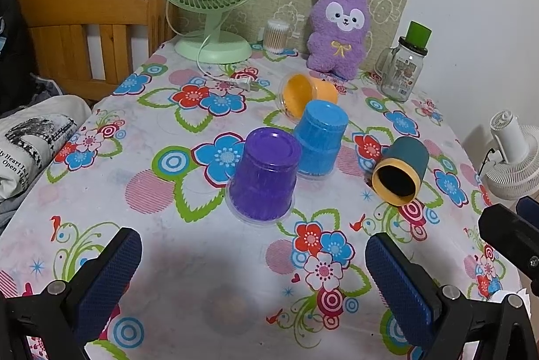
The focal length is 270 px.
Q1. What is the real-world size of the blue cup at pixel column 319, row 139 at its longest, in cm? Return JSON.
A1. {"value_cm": 9.4}

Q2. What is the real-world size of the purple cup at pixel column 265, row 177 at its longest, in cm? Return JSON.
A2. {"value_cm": 9.6}

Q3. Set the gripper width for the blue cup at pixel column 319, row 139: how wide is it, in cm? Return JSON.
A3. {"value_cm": 5.9}

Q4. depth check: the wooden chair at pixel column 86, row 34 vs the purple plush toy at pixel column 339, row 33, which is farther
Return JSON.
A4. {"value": "wooden chair"}

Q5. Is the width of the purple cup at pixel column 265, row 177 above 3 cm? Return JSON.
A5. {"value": true}

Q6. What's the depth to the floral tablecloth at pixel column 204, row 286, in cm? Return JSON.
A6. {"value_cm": 21.7}

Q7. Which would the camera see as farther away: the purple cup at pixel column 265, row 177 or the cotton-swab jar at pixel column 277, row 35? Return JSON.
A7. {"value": "cotton-swab jar"}

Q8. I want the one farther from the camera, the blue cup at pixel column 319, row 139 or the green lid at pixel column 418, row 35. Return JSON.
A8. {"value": "green lid"}

